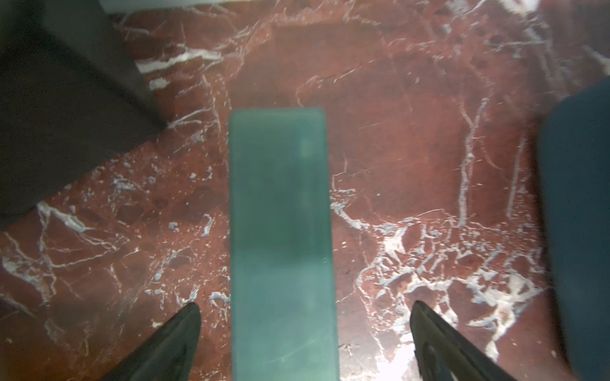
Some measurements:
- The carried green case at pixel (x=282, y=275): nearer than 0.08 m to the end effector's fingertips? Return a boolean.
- true
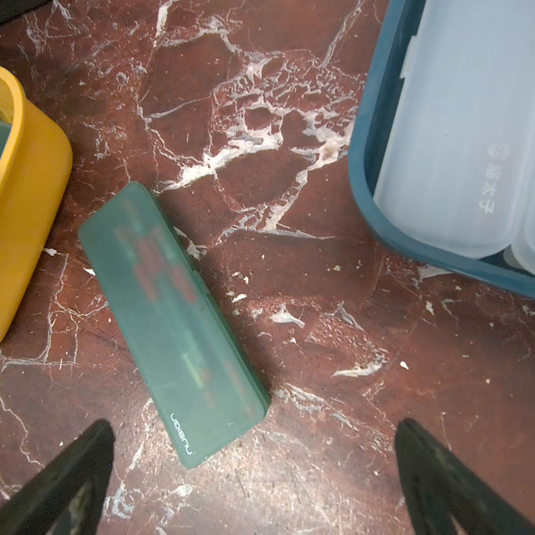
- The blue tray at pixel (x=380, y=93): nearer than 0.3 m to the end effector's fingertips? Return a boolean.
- true
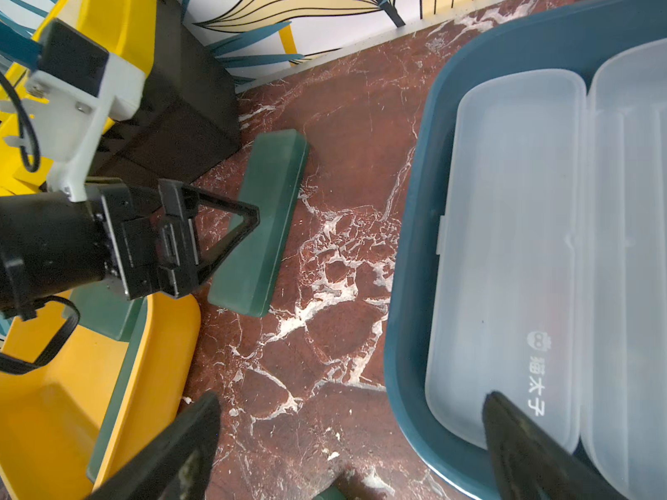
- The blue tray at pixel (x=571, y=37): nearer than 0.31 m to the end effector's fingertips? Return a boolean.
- true
